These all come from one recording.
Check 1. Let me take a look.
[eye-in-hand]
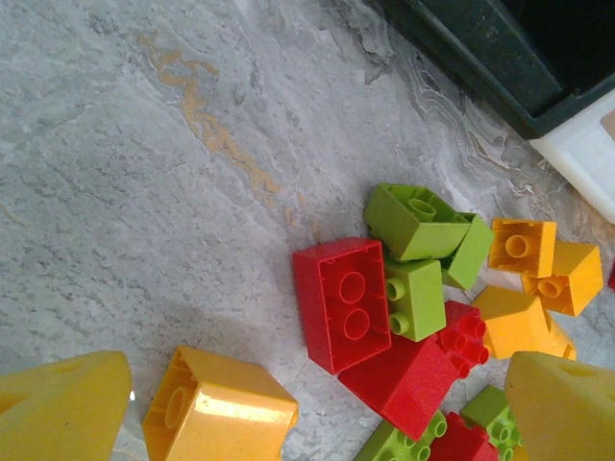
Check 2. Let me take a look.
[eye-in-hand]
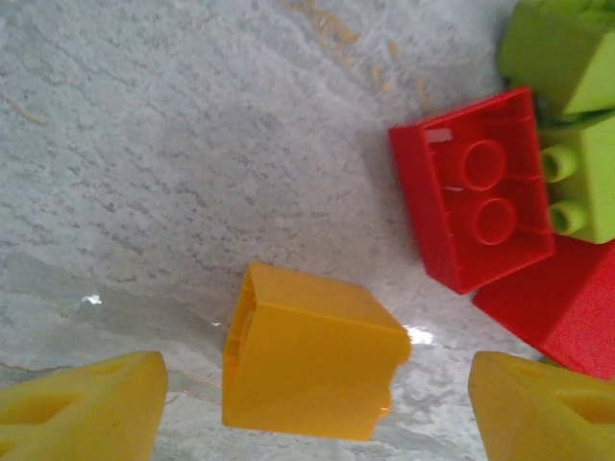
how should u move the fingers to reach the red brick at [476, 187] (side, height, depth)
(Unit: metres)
0.041 m to the right; 0.040 m up; 0.025 m forward
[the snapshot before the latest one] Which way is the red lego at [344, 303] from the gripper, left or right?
Right
